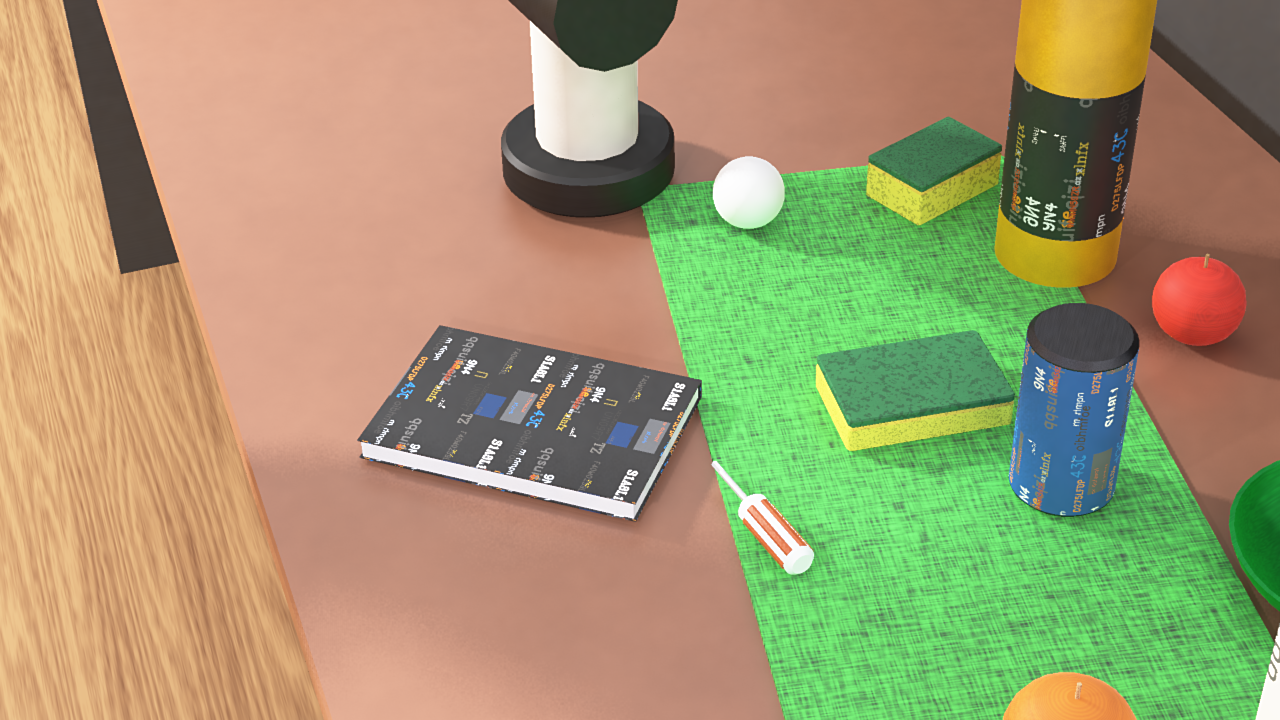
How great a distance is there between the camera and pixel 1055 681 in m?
1.071

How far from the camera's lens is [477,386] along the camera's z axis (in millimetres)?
1353

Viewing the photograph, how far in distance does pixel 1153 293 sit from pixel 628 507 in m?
0.408

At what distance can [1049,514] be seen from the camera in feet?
4.154

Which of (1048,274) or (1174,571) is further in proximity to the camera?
(1048,274)

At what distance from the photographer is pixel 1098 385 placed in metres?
1.197

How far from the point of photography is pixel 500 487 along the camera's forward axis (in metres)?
1.294

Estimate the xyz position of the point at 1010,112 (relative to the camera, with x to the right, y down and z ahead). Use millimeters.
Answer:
(257, -172, 1418)

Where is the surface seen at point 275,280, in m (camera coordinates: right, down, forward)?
(-0.264, -0.058, 1.483)

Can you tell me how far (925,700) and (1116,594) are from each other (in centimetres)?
14.7

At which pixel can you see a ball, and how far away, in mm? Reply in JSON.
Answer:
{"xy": [748, 192], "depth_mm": 1484}

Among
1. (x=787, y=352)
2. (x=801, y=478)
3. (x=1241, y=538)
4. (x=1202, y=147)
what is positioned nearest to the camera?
(x=1241, y=538)

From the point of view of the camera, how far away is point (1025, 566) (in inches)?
48.50

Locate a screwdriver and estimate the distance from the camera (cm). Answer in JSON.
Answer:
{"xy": [771, 529], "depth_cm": 123.2}

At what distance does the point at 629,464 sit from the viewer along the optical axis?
1288mm

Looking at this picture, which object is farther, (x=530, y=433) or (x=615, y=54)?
(x=615, y=54)

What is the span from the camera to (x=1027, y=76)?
1.377 m

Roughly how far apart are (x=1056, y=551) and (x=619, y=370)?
1.026ft

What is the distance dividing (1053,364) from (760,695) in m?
0.258
